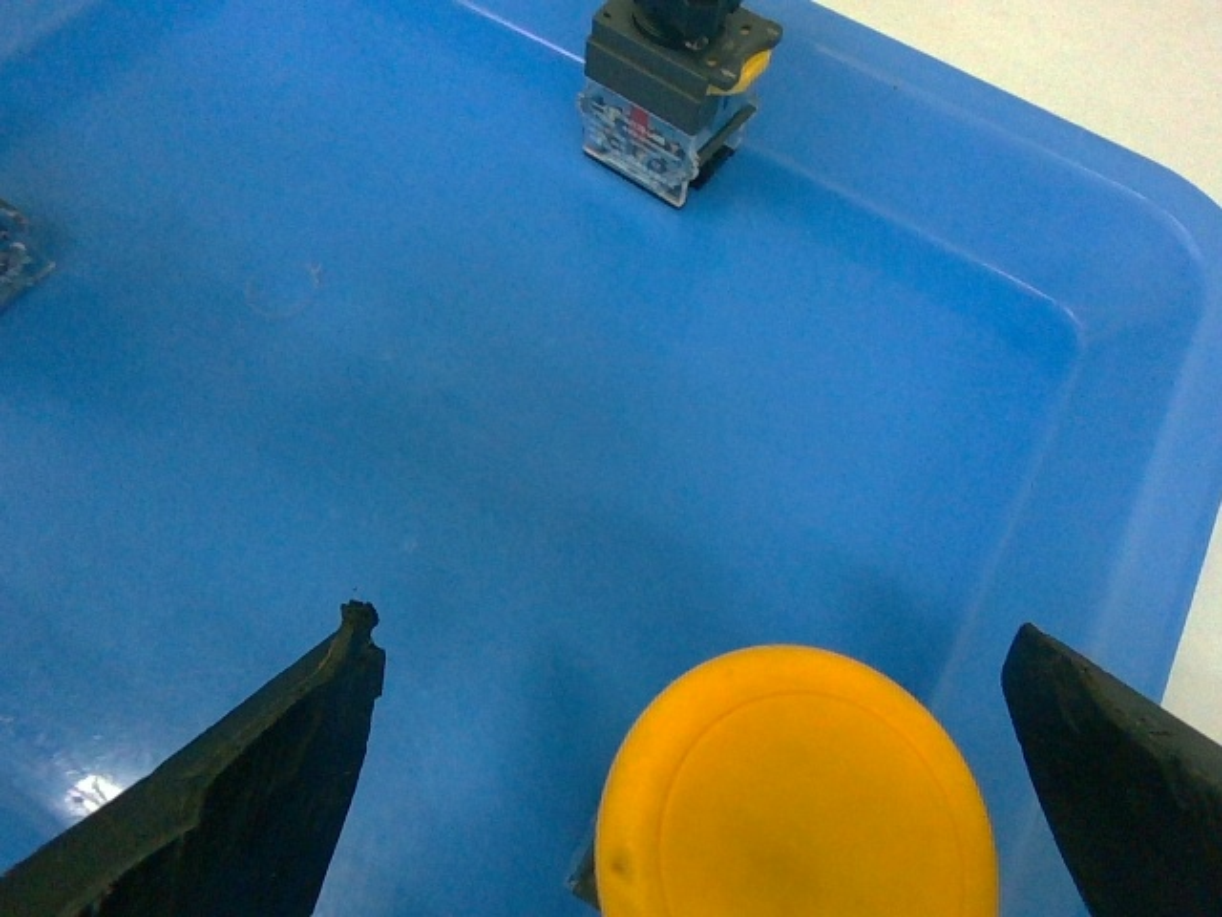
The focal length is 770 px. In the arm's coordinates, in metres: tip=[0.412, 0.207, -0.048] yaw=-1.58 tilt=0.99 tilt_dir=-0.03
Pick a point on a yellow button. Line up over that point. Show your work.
Yellow button: at (795, 788)
Going straight down, the gripper lands at: (658, 712)
Gap right in the picture: about 0.007 m
Gap up in the picture: about -0.018 m
Picture right, in the arm's axes = (cos(yaw), sin(yaw)) = (cos(-1.58), sin(-1.58)) = (-0.009, -1.000)
Picture up, in the arm's axes = (-sin(yaw), cos(yaw)) = (1.000, -0.009)
Move = gap right * picture right + gap up * picture up = 0.007 * (-0.009, -1.000) + (-0.018) * (1.000, -0.009) = (-0.018, -0.007) m
Target = tip + move = (0.412, 0.207) + (-0.018, -0.007) = (0.394, 0.200) m
Length of the move = sqrt((-0.018)^2 + (-0.007)^2) = 0.019 m
Lined up to begin with (within 0.02 m)? 0.019 < 0.02, so yes
